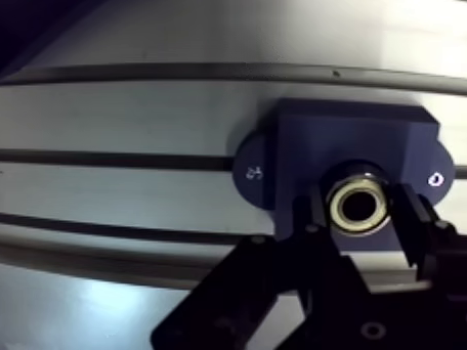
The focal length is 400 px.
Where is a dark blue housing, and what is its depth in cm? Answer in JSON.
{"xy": [346, 147], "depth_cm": 17.8}
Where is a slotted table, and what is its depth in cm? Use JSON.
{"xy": [114, 108], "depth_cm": 19.2}
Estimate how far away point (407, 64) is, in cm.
18.5
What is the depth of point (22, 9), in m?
0.156
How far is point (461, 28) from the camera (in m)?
0.176
